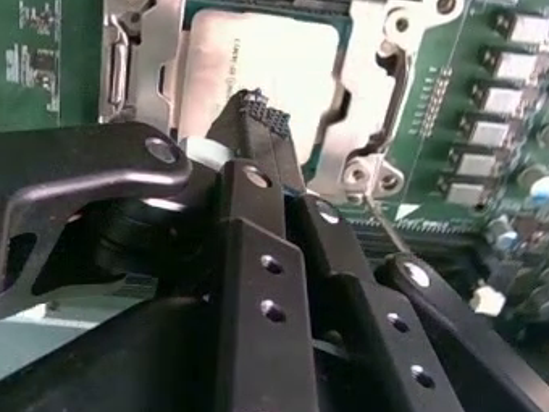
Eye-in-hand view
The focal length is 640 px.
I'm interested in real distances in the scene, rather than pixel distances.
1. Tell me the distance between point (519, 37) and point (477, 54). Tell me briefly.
distance from point (519, 37) to point (477, 54) is roughly 1.2 centimeters
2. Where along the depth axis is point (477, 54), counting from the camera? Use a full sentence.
From where the picture was taken, point (477, 54) is about 18.0 centimeters away.
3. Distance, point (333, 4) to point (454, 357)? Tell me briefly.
From point (333, 4) to point (454, 357) it is 9.5 centimeters.
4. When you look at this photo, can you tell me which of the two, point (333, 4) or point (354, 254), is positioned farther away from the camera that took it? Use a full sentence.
Between point (333, 4) and point (354, 254), the one lying at greater depth is point (333, 4).
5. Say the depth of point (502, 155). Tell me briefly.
Along the camera's viewing axis, point (502, 155) is 20.0 centimeters out.
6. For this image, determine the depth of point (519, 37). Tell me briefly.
The depth of point (519, 37) is 17.2 centimeters.
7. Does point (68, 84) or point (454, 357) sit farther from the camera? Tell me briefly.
For point (68, 84) versus point (454, 357), the deeper object is point (68, 84).
